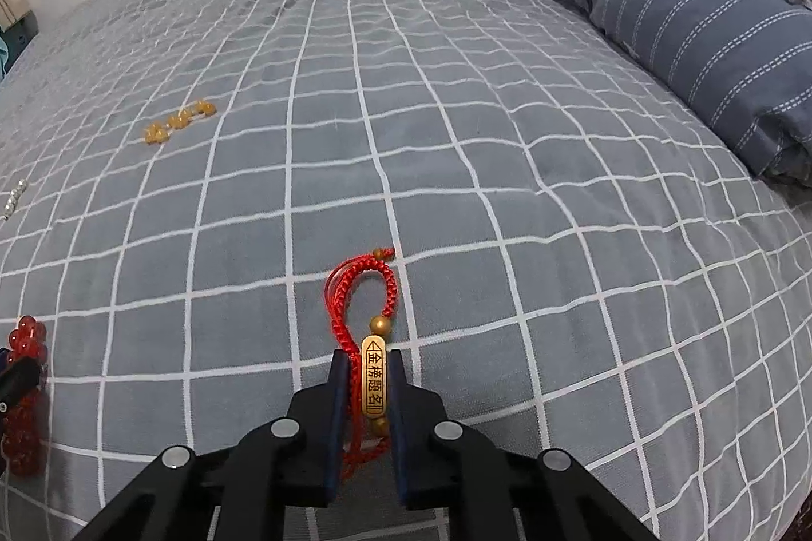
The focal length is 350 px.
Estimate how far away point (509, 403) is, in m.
0.127
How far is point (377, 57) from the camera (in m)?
0.262
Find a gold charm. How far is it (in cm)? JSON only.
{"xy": [372, 347], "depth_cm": 12.2}
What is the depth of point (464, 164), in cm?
18.6
